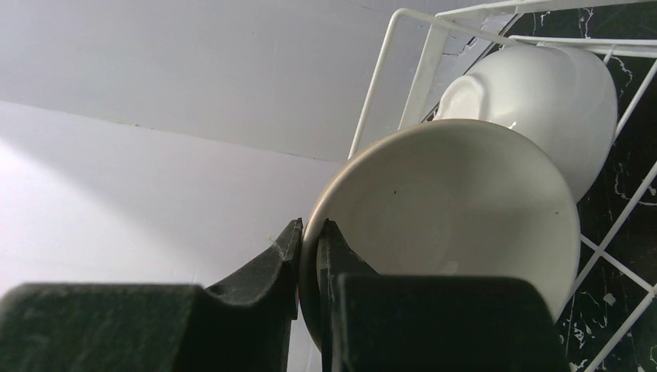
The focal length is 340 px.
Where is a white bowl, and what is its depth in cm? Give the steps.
Location: (542, 93)
Edge pixels: (476, 63), (611, 144)
Size in the image = √((611 - 476)² + (144 - 63)²) = 157 px
Real size ≈ 7.8 cm
Distance from the camera = focal length × real size / size in the image = 340 × 7.8 / 157 = 16.9 cm
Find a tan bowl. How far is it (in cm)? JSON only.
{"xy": [442, 209], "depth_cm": 16.6}
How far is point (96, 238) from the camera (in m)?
0.633
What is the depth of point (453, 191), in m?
0.161
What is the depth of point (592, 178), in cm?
16.1
